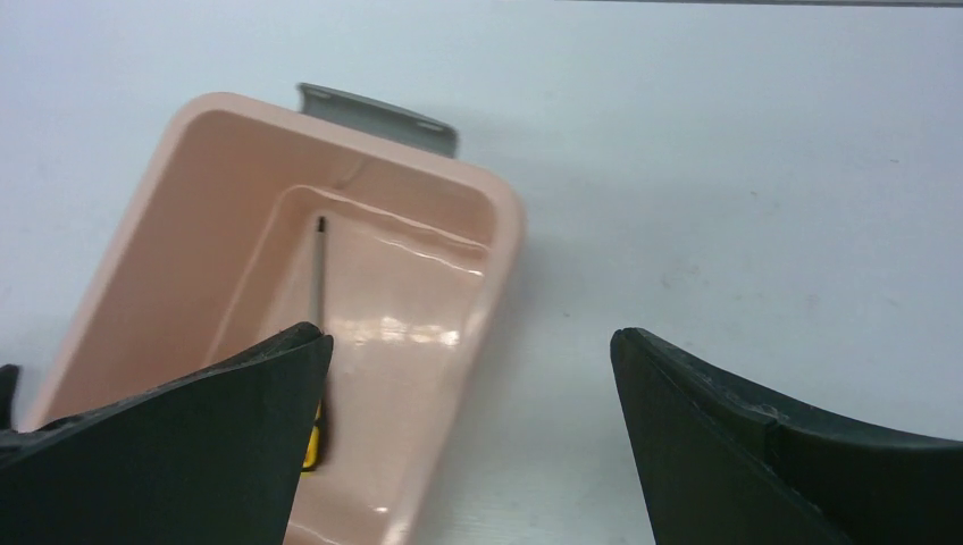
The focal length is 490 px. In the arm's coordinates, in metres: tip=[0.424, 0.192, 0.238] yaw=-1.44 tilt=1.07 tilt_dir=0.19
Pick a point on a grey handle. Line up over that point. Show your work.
Grey handle: at (390, 122)
Where the gripper would land: (508, 355)
Error right in the image ≈ -0.060 m
Error up in the image ≈ 0.130 m
Image right, in the arm's axes = (cos(yaw), sin(yaw)) = (cos(-1.44), sin(-1.44)) = (0.130, -0.991)
Image up, in the arm's axes = (-sin(yaw), cos(yaw)) = (0.991, 0.130)
Move = error right × image right + error up × image up = -0.060 × (0.130, -0.991) + 0.130 × (0.991, 0.130) = (0.121, 0.076) m
Target = tip + move = (0.424, 0.192) + (0.121, 0.076) = (0.545, 0.268) m
Distance to move = √(0.121² + 0.076²) = 0.143 m
Already lined up (within 0.02 m)? 0.143 ≥ 0.02, so no
